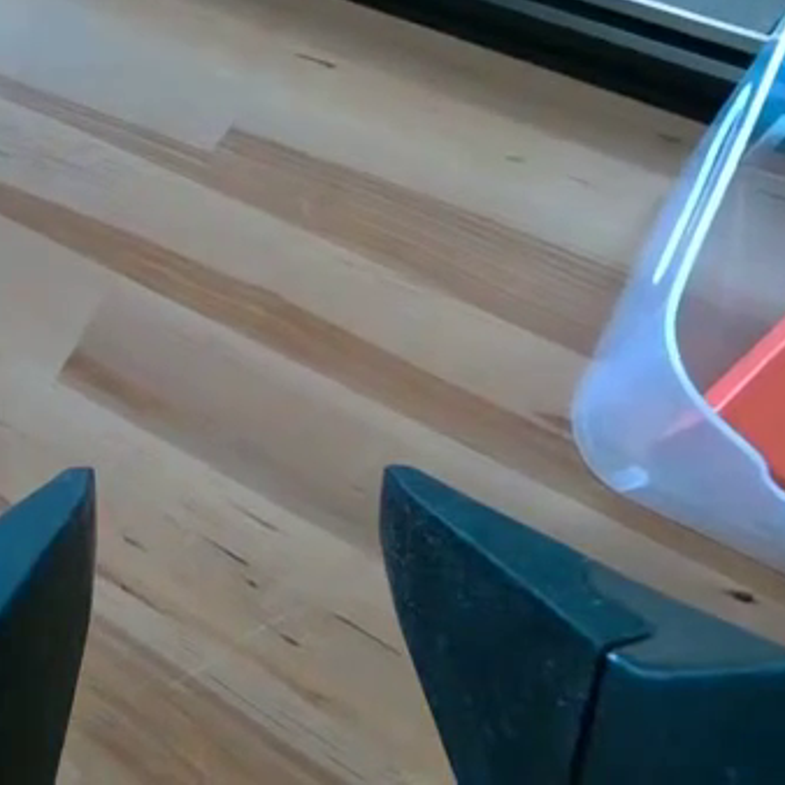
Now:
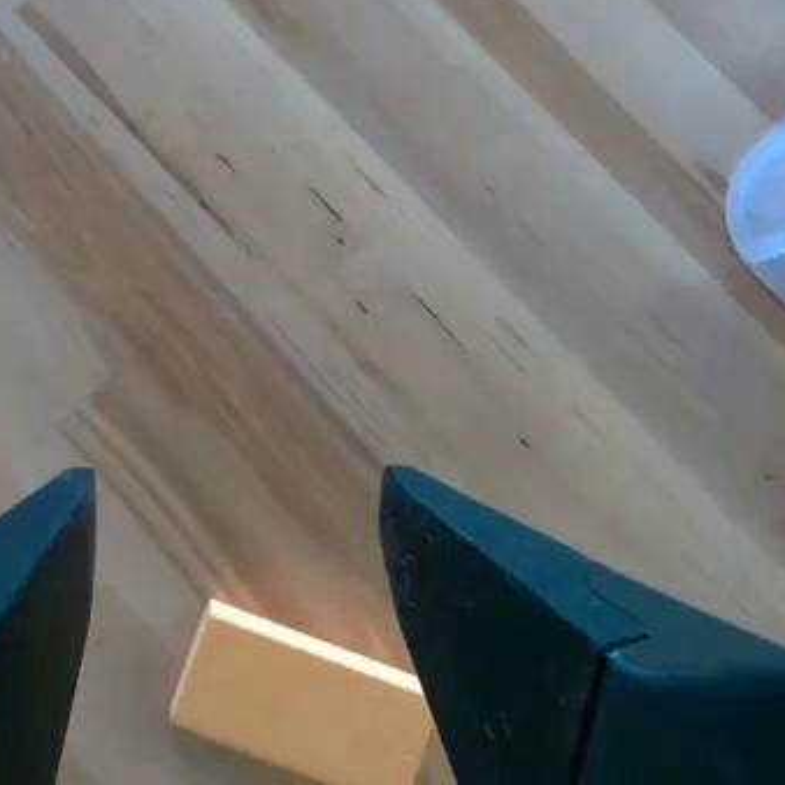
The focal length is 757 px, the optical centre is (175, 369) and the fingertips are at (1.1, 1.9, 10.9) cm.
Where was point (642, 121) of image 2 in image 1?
[476, 391]
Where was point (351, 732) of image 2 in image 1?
out of view
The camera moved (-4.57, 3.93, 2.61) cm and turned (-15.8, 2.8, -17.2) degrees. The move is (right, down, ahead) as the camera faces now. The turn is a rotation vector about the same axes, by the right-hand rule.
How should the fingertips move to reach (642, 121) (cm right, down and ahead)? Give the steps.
Same point in image 1: (476, 391)
Lens distortion: small
Without the rotation = (476, 391) rotated by (15.8, -2.8, 17.2) degrees = (450, 267)
Parallax in x = 450 - 642 = -192 px
Pixels from centre = 450 - 175 = 275 px
Depth = (focal length * move right - pixels from centre * move ahead) / parallax = (757 * (-4.57) - 275 * 2.61) / (-192) = (-3459.49 - 717.75) / (-192) = -4177.24 / (-192) = 21.8 cm
Right of the camera ~ 13.6 cm
Down from the camera ~ -7.2 cm
From the fingertips = (right, down, depth) - fingertips = (13.6, -7.2, 21.8) - (1.1, 1.9, 10.9) = (12.5, -9.1, 10.9) cm
Between the fingers? no
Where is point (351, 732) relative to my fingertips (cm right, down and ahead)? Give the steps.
Same point in image 1: out of view, so can't triangulate
Estimated depth ~ 18.4 cm
Right of the camera = (x - centre x) * depth / focal length = (351 - 175) * 18.4 / 757 = 4.3 cm
Down from the camera = (y - centre y) * depth / focal length = (732 - 369) * 18.4 / 757 = 8.8 cm
From the fingertips = (right, down, depth) - fingertips = (4.3, 8.8, 18.4) - (1.1, 1.9, 10.9) = (3.2, 6.9, 7.5) cm
Between the fingers? no
